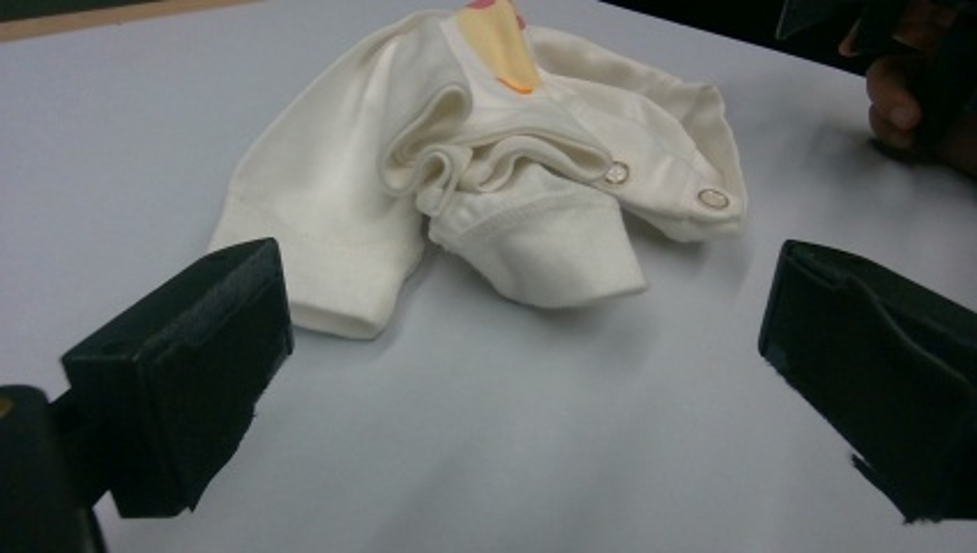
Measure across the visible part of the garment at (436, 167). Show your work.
Real size ≈ 22.8 cm
Endpoints: (226, 200), (725, 123)
Apparent size = √((725 − 226)² + (200 − 123)²) = 505 px
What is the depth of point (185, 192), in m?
0.208
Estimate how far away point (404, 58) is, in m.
0.220
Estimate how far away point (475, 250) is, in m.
0.169
